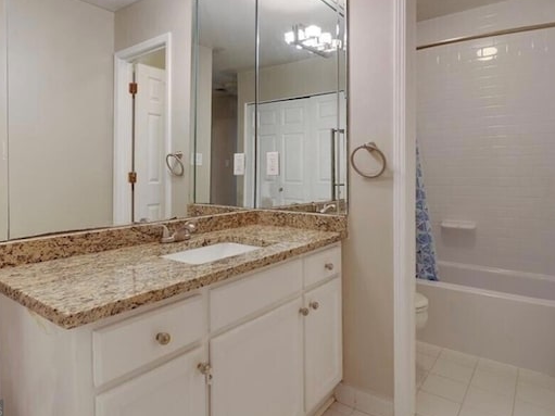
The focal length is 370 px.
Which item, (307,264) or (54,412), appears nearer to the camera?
(54,412)

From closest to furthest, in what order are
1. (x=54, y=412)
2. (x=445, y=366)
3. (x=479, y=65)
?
(x=54, y=412) < (x=445, y=366) < (x=479, y=65)

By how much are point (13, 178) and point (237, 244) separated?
2.88 feet

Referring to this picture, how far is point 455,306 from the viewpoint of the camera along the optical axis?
235cm

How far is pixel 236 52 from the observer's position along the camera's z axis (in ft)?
7.11

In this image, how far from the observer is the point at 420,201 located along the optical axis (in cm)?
254

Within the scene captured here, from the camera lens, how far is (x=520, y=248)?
9.30 feet

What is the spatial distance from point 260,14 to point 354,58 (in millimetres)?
827

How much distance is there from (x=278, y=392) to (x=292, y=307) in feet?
1.01

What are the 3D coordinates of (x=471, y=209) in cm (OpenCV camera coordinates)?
(164, 1, 304)

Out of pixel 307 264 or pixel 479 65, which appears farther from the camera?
pixel 479 65

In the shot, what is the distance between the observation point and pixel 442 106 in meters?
3.13

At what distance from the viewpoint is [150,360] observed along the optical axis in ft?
3.04

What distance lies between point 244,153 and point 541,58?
92.3 inches

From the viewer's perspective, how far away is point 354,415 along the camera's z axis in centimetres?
173

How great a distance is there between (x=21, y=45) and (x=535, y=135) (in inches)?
125

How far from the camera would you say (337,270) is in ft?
5.73

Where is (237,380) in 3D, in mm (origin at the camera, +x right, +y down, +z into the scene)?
(-129, 558, 1193)

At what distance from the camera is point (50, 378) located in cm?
88

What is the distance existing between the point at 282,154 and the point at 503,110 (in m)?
1.91

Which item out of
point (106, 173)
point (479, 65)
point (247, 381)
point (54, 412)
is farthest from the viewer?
point (479, 65)

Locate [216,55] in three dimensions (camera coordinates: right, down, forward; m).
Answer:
(-0.34, -0.85, 2.08)

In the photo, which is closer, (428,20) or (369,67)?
(369,67)
